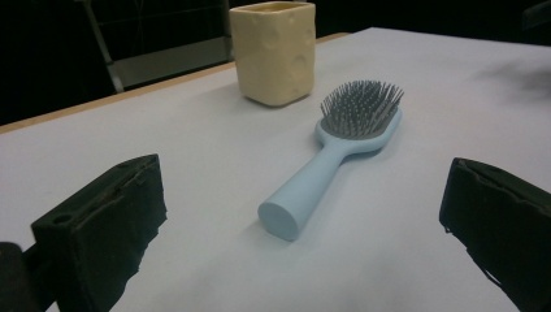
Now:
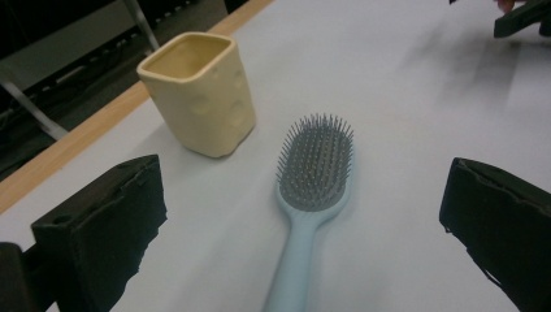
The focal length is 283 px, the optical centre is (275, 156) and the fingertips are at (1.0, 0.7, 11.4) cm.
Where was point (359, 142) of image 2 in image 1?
[409, 117]
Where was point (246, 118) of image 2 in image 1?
[304, 79]
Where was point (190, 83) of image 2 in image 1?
[268, 16]
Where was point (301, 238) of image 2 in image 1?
[326, 156]
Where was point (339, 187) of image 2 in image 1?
[378, 128]
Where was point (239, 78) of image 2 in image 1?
[309, 36]
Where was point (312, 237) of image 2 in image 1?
[338, 162]
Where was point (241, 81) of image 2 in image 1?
[310, 39]
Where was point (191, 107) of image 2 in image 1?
[263, 40]
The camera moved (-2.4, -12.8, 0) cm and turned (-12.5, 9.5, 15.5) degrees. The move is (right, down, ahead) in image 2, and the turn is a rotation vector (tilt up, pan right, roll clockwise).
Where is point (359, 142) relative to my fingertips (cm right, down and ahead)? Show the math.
Match in image 1: (409, 117)
Lens distortion: small
Corrected for the turn = (409, 117) rotated by (12.5, -9.5, -15.5) degrees = (339, 27)
Parallax in y = 27 - 142 = -115 px
Pixels from centre = 27 - 156 = -129 px
Depth = (focal length * move down - pixels from centre * move ahead) / parallax = (283 * (-12.8) - (-129) * 0) / (-115) = (-3622.4 - 0) / (-115) = -3622.4 / (-115) = 31.5 cm
Right of the camera = (x - centre x) * depth / focal length = (359 - 275) * 31.5 / 283 = 9.3 cm
Down from the camera = (y - centre y) * depth / focal length = (142 - 156) * 31.5 / 283 = -1.6 cm
From the fingertips = (right, down, depth) - fingertips = (9.3, -1.6, 31.5) - (1.0, 0.7, 11.4) = (8.3, -2.3, 20.1) cm
Is that point where the fingertips would close? no
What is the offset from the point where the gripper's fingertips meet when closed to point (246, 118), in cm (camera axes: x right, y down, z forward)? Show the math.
Match in image 1: (304, 79)
Lens distortion: small
Corrected for the turn = (304, 79) rotated by (12.5, -9.5, -15.5) degrees = (225, 9)
Parallax in y = 9 - 118 = -109 px
Pixels from centre = 9 - 156 = -147 px
Depth = (focal length * move down - pixels from centre * move ahead) / parallax = (283 * (-12.8) - (-147) * 0) / (-109) = (-3622.4 - 0) / (-109) = -3622.4 / (-109) = 33.2 cm
Right of the camera = (x - centre x) * depth / focal length = (246 - 275) * 33.2 / 283 = -3.4 cm
Down from the camera = (y - centre y) * depth / focal length = (118 - 156) * 33.2 / 283 = -4.5 cm
From the fingertips = (right, down, depth) - fingertips = (-3.4, -4.5, 33.2) - (1.0, 0.7, 11.4) = (-4.4, -5.2, 21.8) cm
Is that point where the fingertips would close? no
